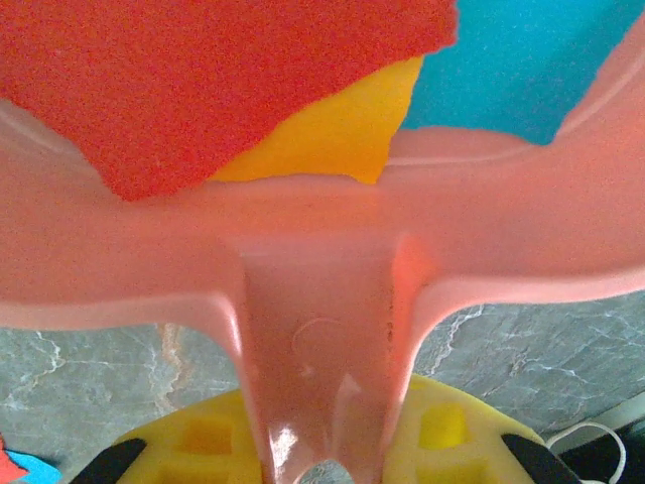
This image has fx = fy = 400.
Q: What is the distance between the camera and the handle at (x=323, y=334) (cm)? Roughly is fine. Reply in plain English.
A: The camera is separated from the handle at (x=323, y=334) by 7 centimetres.
Q: Distance from the handle at (x=323, y=334) to pixel (x=258, y=357) (cm)? Roughly is fine. Reply in plain English.
A: The distance from pixel (x=258, y=357) to the handle at (x=323, y=334) is 1 centimetre.
Q: How far away from the viewer does pixel (x=258, y=357) sit (cm)? Roughly is fine. Reply in plain English.
A: The distance between the lens and pixel (x=258, y=357) is 7 centimetres.
Q: How far does pixel (x=96, y=88) lie from the point of view of this shot (cm)? Roughly is fine. Reply in plain English.
A: From the lens, pixel (x=96, y=88) is about 6 centimetres away.
Q: What is the depth value of pixel (x=382, y=397) (cm)? Roughly is fine. Reply in plain English.
A: The z-distance from the camera to pixel (x=382, y=397) is 7 centimetres.
Q: Let me know whether pixel (x=344, y=116) is farther from the camera than 9.5 centimetres. True or false?
A: False.
Q: Estimate depth: pixel (x=59, y=75). (in cm) Roughly is fine. Reply in plain English.
A: Pixel (x=59, y=75) appears at a camera distance of 6 centimetres.
